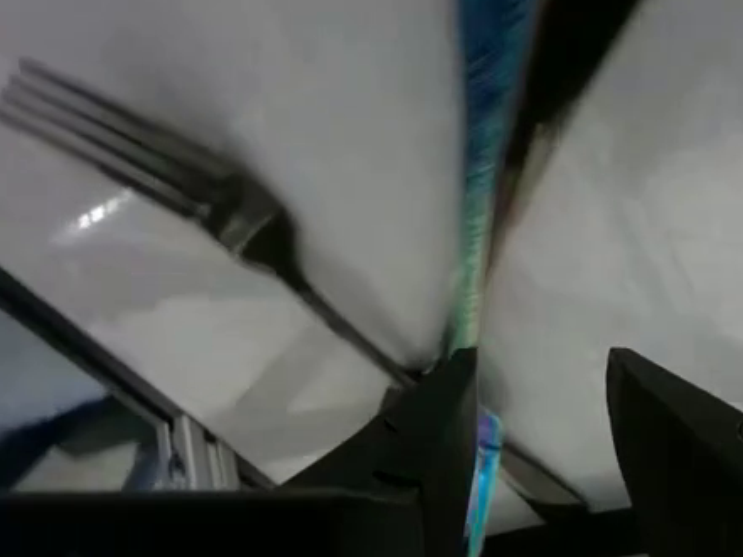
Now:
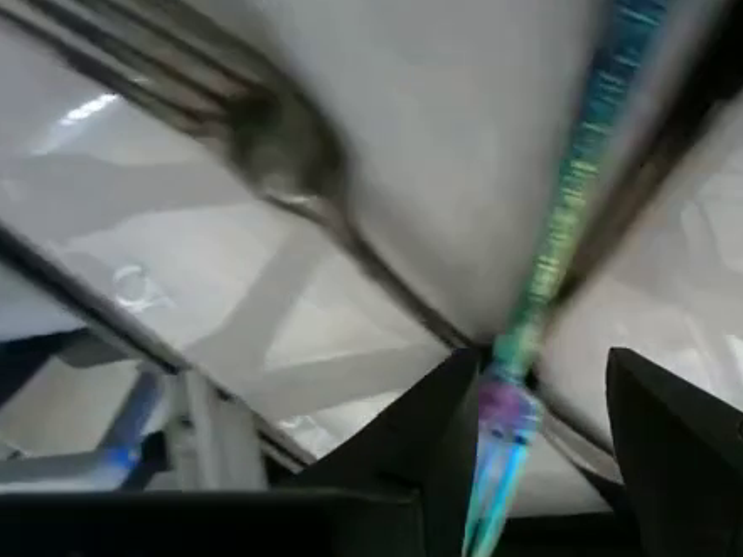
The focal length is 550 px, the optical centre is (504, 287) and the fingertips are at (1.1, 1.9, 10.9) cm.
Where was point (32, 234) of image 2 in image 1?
[72, 313]
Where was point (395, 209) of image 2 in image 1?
[340, 271]
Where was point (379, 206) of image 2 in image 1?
[327, 269]
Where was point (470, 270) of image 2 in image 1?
[405, 317]
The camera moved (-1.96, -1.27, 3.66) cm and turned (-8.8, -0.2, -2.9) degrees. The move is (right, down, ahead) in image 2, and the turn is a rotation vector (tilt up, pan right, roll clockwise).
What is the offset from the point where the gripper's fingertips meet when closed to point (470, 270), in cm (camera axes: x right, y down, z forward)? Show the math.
In image 1: (405, 317)
Lens distortion: small
Corrected for the turn = (405, 317) rotated by (8.8, 0.2, 2.9) degrees = (407, 227)
Disparity in x = 407 − 470 = -63 px
Pixels from centre = 407 − 504 = -97 px
Depth = (focal length × move right − pixels from centre × move ahead) / disparity = (550 × (-1.96) − (-97) × 3.66) / (-63) = (-1078 − (-355.02)) / (-63) = -722.98 / (-63) = 11.5 cm
Right of the camera = (x − centre x) × depth / focal length = (470 − 504) × 11.5 / 550 = -0.7 cm
Down from the camera = (y − centre y) × depth / focal length = (270 − 287) × 11.5 / 550 = -0.4 cm
Offset = (right, down, depth) − fingertips = (-0.7, -0.4, 11.5) − (1.1, 1.9, 10.9) = (-1.8, -2.3, 0.6) cm
Between the fingers? no
